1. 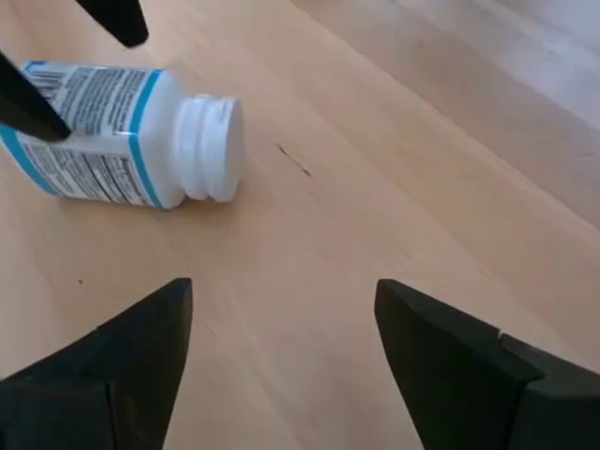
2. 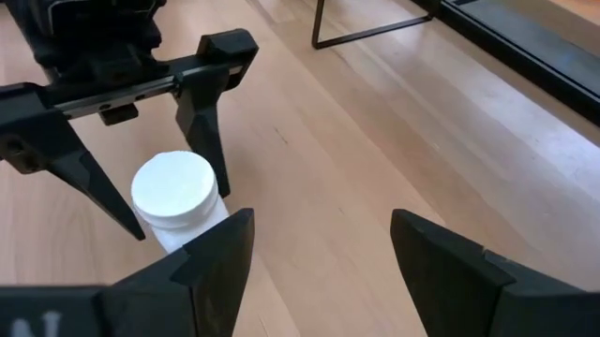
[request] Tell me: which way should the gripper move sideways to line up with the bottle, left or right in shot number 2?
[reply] left
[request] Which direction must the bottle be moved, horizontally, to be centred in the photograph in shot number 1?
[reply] right
